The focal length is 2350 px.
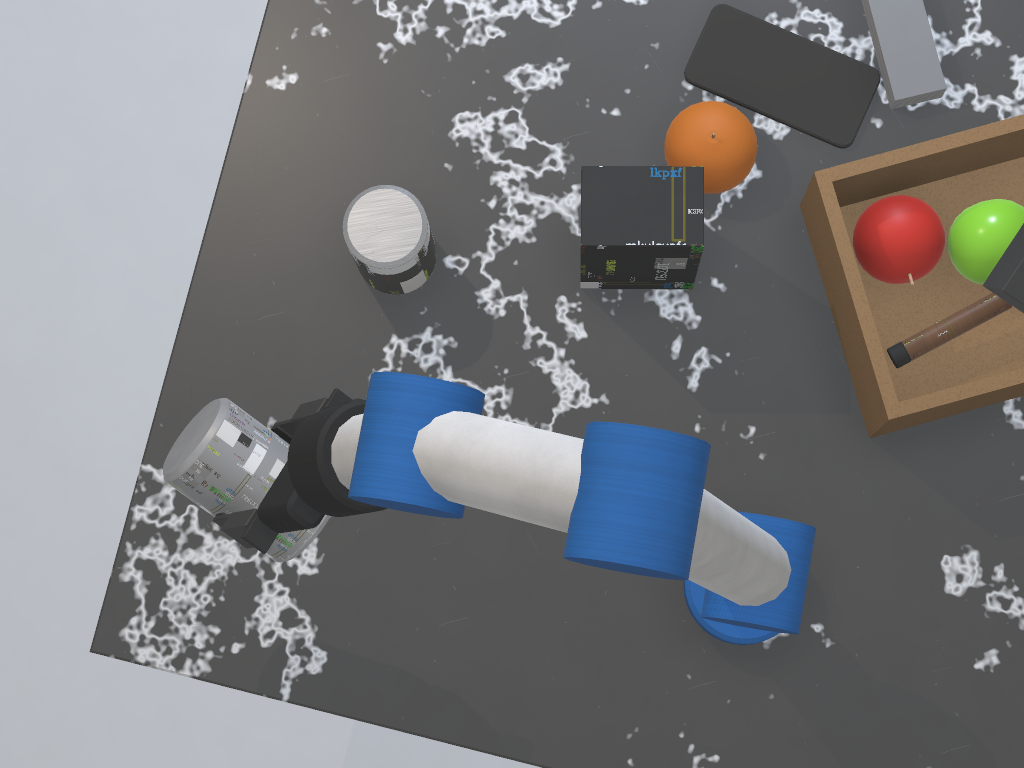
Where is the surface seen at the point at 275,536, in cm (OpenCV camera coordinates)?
(-16.1, 10.4, 160.3)

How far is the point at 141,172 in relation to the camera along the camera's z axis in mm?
2710

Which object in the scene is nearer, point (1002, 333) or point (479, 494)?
point (479, 494)

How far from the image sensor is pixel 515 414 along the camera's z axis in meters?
1.92

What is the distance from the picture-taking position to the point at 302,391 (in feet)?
6.31

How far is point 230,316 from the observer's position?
1933mm

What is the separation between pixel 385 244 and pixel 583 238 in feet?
0.53

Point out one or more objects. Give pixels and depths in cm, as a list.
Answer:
- box (641,226): 175.2 cm
- marker (947,329): 186.6 cm

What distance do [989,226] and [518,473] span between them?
2.088 feet

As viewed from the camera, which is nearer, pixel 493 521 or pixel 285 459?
pixel 285 459

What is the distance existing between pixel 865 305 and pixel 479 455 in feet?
1.68

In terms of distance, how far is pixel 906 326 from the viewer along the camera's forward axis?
191.3cm

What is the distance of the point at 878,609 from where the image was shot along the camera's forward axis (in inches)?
74.19

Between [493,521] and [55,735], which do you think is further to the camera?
[55,735]

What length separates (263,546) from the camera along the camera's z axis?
159.8cm

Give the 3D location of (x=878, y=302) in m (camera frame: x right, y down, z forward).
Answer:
(0.299, -0.066, 1.916)

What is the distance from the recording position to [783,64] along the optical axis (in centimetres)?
194.1

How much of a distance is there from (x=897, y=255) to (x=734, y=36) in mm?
240
